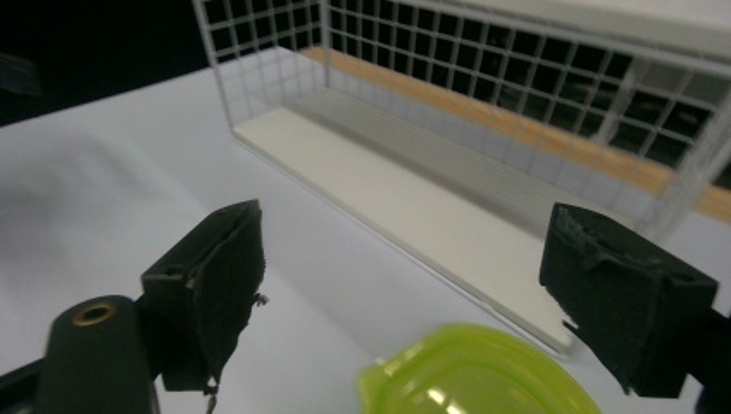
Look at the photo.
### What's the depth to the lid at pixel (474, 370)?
Roughly 230 millimeters from the viewpoint.

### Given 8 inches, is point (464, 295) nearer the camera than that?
no

